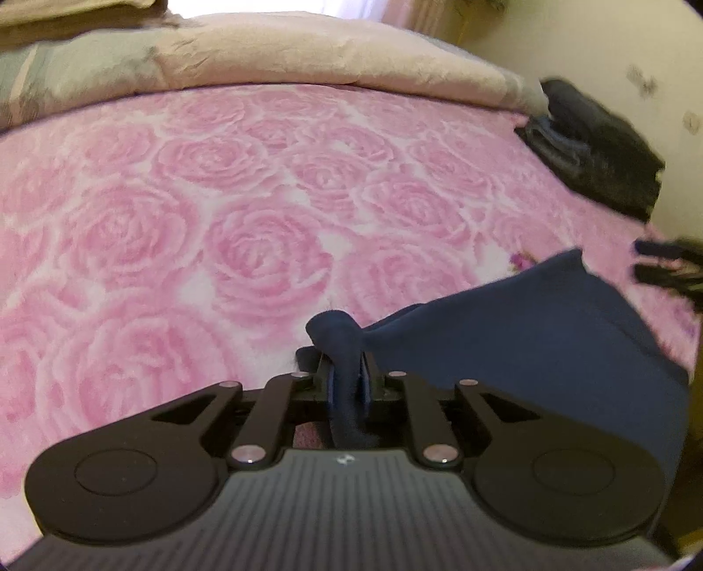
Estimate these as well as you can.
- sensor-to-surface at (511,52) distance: 1.387 meters
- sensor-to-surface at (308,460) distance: 0.061 meters
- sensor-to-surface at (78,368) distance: 0.132 meters
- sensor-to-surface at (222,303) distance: 0.190 meters
